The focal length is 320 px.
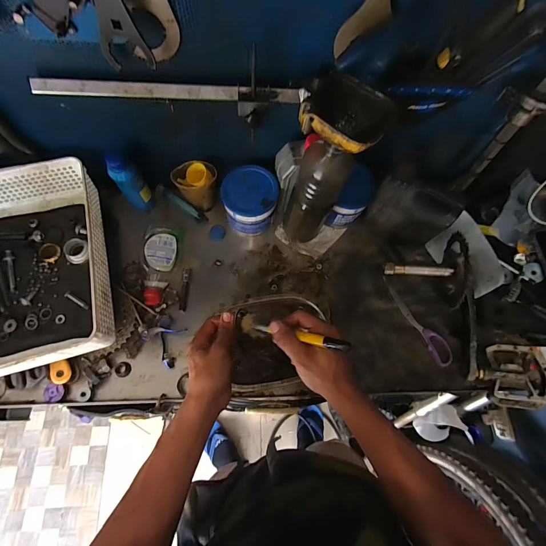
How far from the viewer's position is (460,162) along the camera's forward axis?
62.3 cm

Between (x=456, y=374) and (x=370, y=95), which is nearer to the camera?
(x=370, y=95)

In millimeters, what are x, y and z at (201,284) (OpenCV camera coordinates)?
(-139, 22, 620)

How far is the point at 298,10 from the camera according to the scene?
0.398 meters

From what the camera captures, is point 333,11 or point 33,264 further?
point 33,264

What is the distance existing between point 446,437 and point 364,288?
0.710 metres

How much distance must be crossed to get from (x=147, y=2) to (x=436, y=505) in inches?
24.90

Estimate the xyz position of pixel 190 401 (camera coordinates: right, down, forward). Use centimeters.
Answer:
(-10.4, 16.2, 40.5)

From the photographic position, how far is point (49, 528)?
115.7 centimetres

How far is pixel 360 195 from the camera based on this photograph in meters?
0.634

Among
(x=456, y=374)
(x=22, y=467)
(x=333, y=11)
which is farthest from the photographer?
(x=22, y=467)

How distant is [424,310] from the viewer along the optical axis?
627 millimetres

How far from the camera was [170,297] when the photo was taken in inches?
23.49

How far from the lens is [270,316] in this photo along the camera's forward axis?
0.582 meters

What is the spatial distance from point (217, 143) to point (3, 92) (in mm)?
307

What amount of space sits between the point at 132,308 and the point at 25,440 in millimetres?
1126

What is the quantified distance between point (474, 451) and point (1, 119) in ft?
4.316

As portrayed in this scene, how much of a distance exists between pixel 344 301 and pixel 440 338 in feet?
0.608

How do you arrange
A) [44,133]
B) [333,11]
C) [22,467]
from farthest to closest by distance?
1. [22,467]
2. [44,133]
3. [333,11]

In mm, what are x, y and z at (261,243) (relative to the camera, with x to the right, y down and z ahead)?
(-23, -60, 653)

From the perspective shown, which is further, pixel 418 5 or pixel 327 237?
pixel 327 237

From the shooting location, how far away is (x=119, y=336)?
0.557 metres

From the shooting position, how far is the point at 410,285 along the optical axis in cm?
64.1
